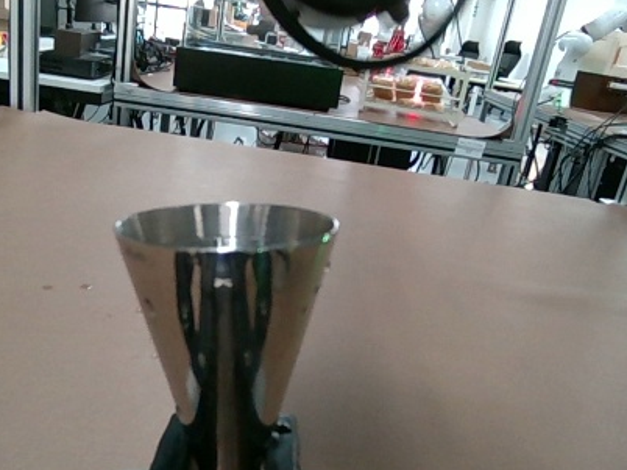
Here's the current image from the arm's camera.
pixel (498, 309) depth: 23.9 in.
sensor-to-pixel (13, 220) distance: 23.9 in.
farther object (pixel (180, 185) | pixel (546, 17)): Pixel (546, 17).
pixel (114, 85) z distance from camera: 65.2 in.
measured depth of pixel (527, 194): 44.8 in.
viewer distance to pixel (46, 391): 14.3 in.
